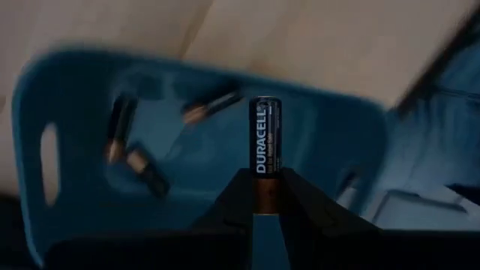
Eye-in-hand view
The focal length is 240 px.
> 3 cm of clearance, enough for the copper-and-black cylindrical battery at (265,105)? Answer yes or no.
yes
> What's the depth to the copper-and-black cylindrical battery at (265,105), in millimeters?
Approximately 96 mm.
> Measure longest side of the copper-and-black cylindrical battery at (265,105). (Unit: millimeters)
Around 46 mm, longest side.
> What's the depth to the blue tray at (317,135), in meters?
That's 0.230 m.
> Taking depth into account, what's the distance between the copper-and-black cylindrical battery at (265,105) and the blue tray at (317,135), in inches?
5.9 in
